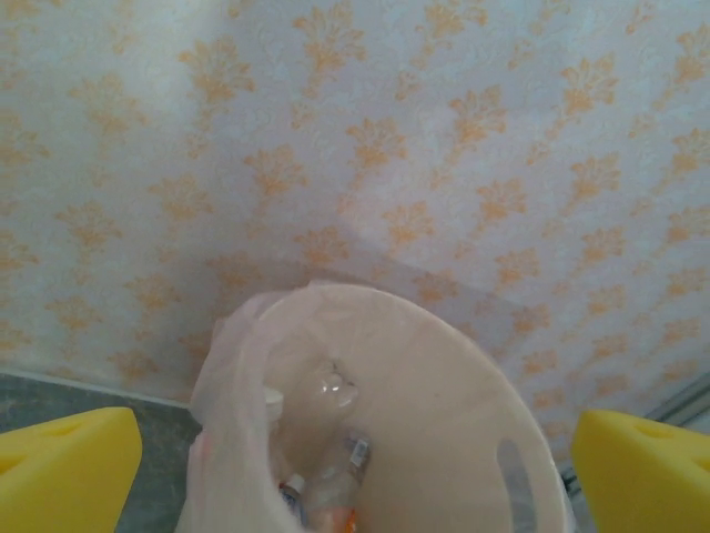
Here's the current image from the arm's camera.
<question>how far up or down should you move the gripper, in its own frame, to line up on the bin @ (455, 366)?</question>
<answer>19.9 cm down</answer>
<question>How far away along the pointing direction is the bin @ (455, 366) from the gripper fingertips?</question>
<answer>27.1 cm</answer>
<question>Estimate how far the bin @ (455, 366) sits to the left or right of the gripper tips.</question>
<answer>9.7 cm to the right</answer>
